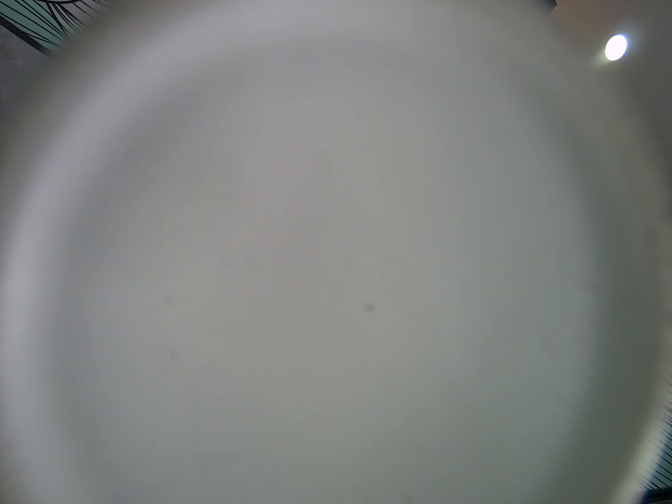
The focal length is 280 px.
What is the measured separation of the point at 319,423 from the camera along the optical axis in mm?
114

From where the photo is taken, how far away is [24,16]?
1.193 ft

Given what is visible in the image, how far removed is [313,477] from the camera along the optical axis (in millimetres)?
107

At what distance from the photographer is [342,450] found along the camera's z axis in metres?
0.113
